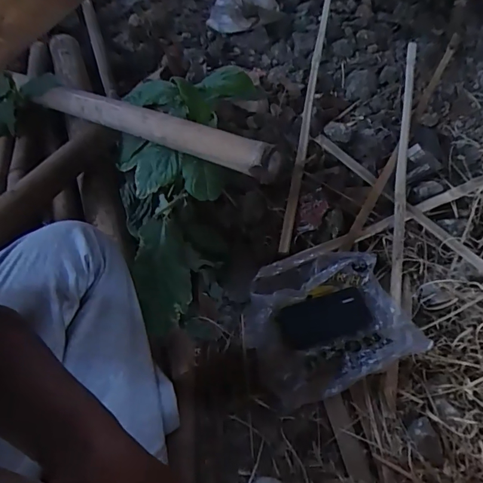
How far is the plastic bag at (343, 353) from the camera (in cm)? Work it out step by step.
Edge pixels: (261, 381), (403, 312)
Real size ≈ 28.7 cm
Size in pixels = √((403 − 261)² + (381 − 312)²) = 158 px
Focal length ≈ 430 px
Distance from the camera = focal length × real size / size in pixels = 430 × 28.7 / 158 = 78.1 cm
